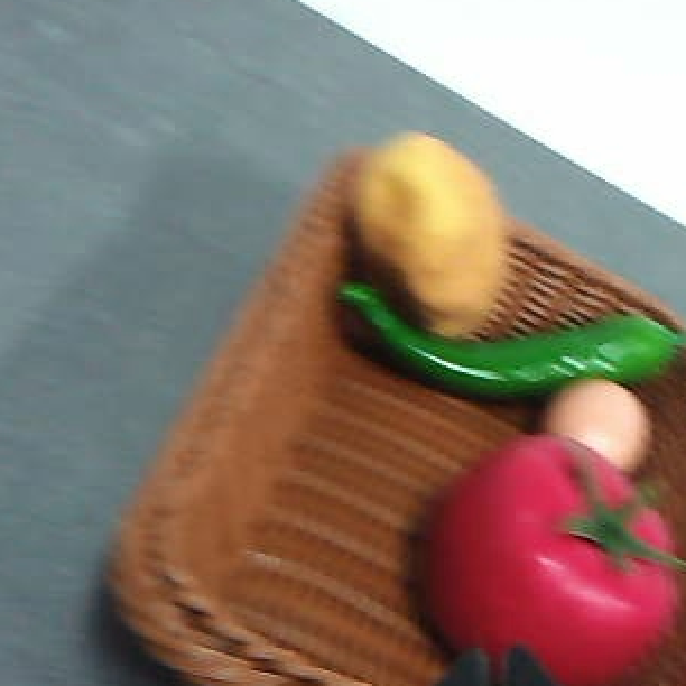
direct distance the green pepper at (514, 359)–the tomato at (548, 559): 15.4 cm
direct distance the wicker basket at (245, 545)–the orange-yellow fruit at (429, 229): 13.9 cm
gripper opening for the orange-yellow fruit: 7.8 cm
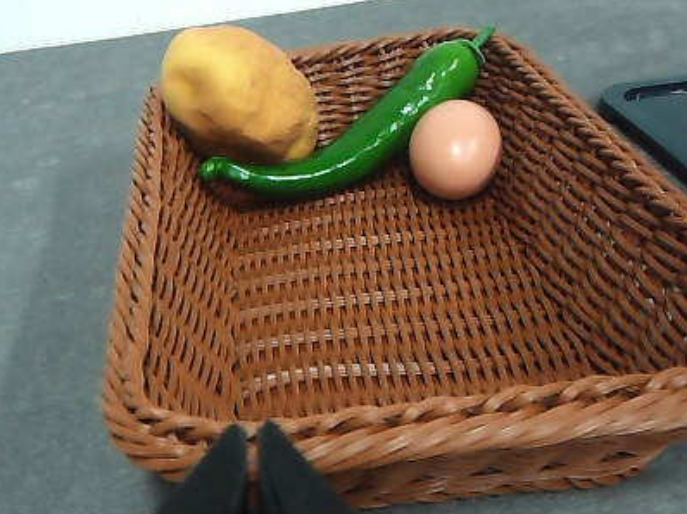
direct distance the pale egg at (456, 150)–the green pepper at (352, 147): 5.4 cm
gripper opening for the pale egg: 4.3 cm
